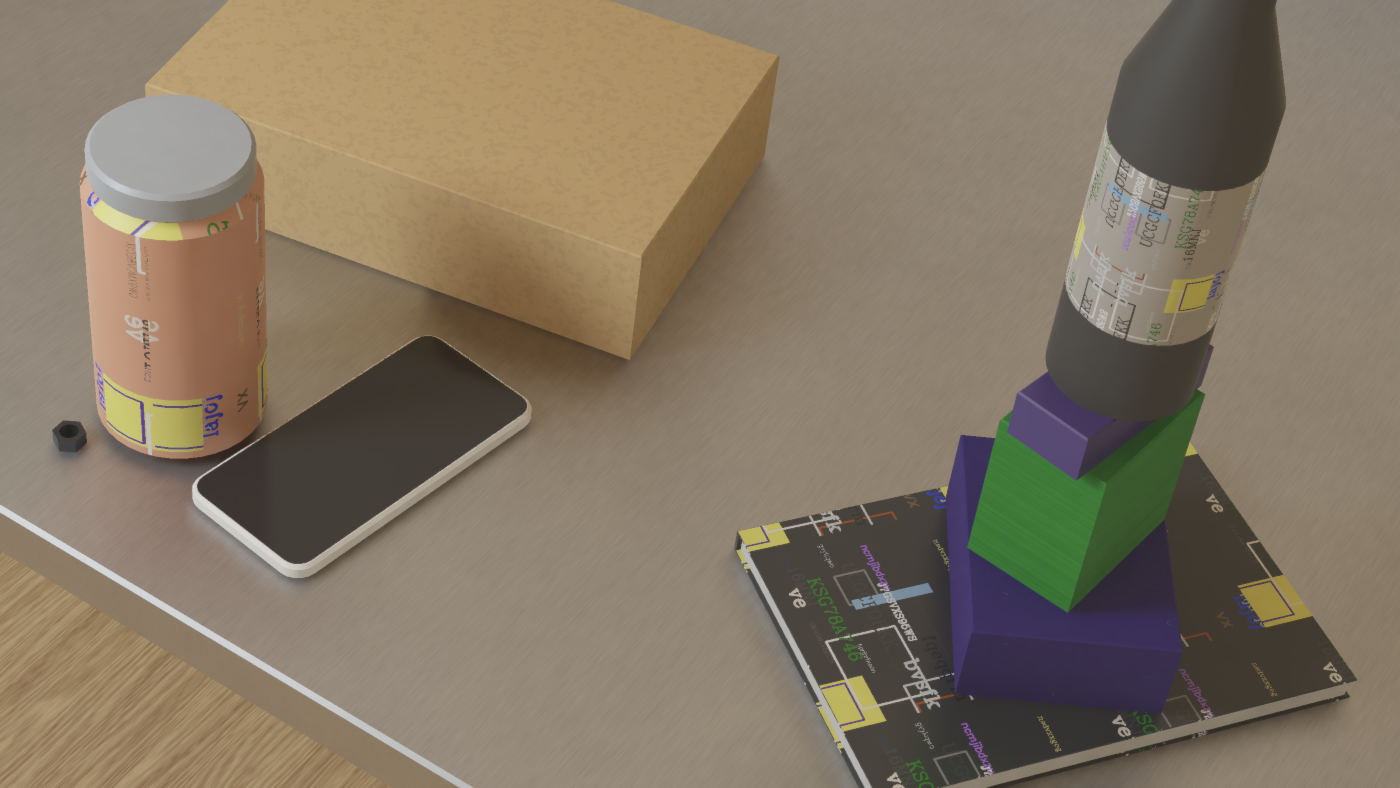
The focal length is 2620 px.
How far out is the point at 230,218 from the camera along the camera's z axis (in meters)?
1.07

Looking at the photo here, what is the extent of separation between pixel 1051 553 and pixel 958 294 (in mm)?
257

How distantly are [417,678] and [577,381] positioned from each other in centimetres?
19.3

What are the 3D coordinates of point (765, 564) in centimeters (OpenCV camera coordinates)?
(2.8, 7.3, 112.5)

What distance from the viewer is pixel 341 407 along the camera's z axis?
1.17 meters

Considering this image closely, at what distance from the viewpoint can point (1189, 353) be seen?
0.99m

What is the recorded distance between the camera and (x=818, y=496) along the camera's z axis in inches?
46.25

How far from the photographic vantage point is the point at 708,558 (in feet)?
3.74

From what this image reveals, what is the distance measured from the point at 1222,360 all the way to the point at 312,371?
17.21 inches

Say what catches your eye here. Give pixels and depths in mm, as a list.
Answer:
- box [493, 144]: 1229 mm
- nut [66, 431]: 1152 mm

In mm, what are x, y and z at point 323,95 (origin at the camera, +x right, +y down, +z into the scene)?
(-179, -142, 1242)

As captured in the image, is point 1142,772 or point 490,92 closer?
point 1142,772

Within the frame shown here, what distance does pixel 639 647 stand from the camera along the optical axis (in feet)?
3.61

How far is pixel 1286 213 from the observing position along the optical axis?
135.9cm

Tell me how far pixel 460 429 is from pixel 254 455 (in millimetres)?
92

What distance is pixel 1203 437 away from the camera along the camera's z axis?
122.9cm

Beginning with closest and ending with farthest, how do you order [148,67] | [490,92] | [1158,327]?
[1158,327]
[490,92]
[148,67]

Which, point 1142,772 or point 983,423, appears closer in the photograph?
point 1142,772
